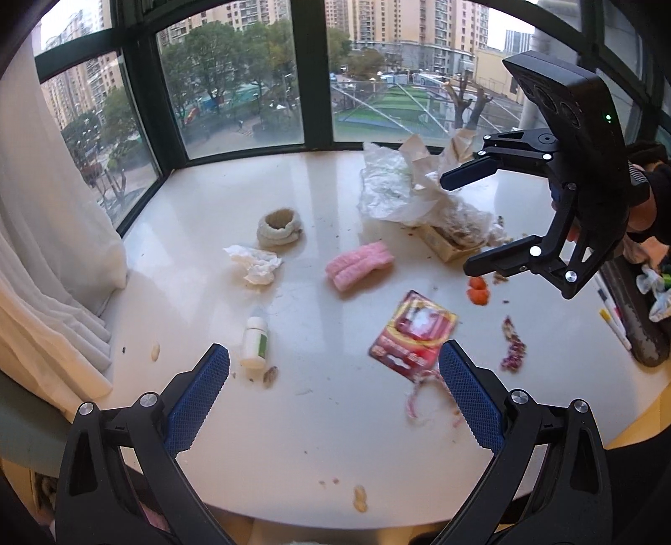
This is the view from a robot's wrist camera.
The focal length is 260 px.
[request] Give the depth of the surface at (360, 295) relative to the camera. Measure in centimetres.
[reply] 36.7 centimetres
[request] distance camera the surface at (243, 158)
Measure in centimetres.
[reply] 68.3 centimetres
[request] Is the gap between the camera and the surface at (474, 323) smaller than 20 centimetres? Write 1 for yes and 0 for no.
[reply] 0
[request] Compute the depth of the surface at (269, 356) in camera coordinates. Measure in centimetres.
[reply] 31.4 centimetres
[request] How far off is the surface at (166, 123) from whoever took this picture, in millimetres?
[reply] 562 millimetres
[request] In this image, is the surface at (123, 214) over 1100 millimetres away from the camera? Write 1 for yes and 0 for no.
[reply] 0
